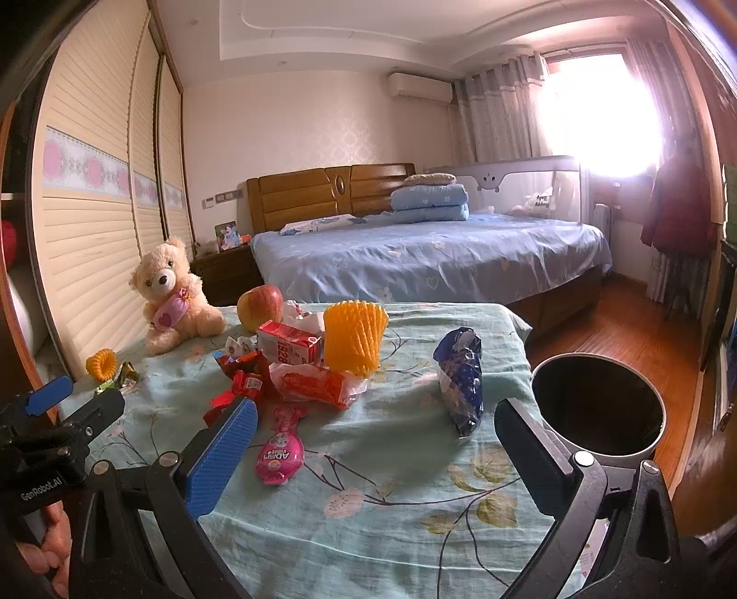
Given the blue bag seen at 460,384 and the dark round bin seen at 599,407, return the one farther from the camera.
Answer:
The dark round bin.
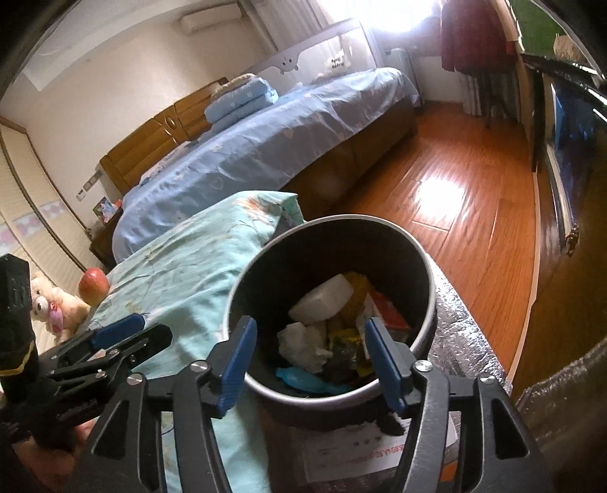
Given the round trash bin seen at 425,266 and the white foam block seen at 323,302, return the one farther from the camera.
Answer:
The white foam block.
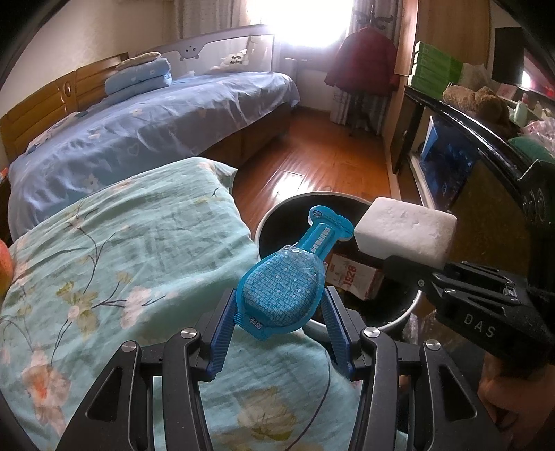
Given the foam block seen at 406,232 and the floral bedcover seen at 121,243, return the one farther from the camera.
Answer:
The floral bedcover.
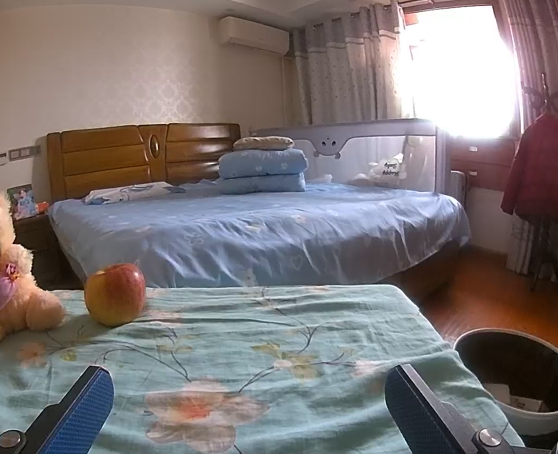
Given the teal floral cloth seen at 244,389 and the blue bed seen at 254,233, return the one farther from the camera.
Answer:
The blue bed.
